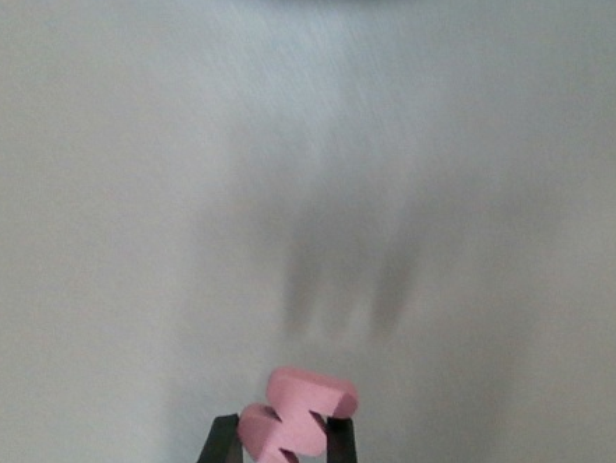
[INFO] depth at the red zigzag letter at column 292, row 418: 5.6 in
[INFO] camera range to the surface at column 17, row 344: 8.3 in
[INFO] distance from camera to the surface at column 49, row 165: 7.9 in
